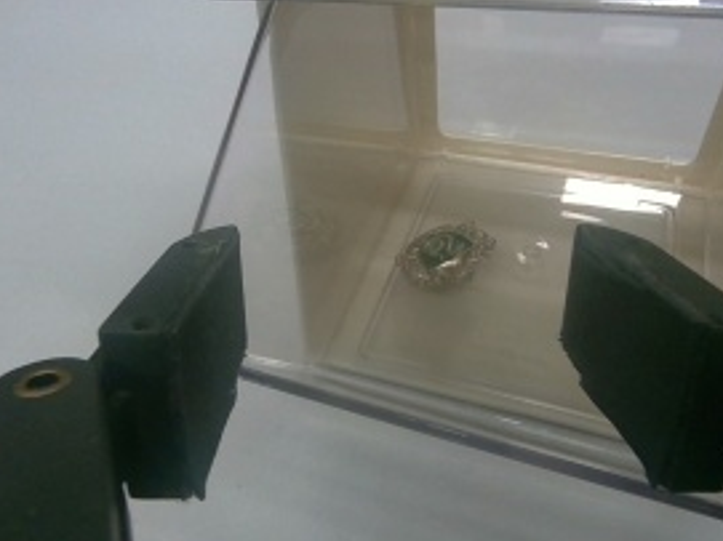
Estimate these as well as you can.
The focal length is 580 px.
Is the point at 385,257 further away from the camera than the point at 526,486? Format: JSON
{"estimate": true}
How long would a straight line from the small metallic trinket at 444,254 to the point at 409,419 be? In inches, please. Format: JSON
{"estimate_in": 2.8}
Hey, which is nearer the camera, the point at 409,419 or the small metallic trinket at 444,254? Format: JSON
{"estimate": "point at 409,419"}
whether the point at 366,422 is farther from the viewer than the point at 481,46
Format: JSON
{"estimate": false}
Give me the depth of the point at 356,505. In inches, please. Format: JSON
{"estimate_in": 6.7}
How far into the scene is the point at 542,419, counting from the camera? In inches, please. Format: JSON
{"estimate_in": 7.1}
